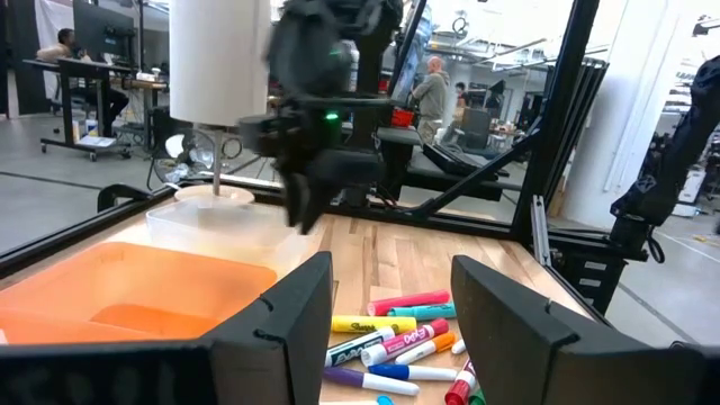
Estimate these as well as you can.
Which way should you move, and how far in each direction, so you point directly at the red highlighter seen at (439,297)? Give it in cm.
8.3 to the right and 20.5 down
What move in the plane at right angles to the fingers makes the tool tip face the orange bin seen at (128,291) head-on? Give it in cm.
26.3 to the left and 16.4 down
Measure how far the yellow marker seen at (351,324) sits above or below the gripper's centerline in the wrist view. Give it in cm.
18.9 down
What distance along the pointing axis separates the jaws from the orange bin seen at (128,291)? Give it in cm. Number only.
23.5
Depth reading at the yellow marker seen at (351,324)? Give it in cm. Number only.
37.7
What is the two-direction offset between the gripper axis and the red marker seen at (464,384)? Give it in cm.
7.7 to the right and 19.7 down
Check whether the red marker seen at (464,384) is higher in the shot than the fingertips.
no
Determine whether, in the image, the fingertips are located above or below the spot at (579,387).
above
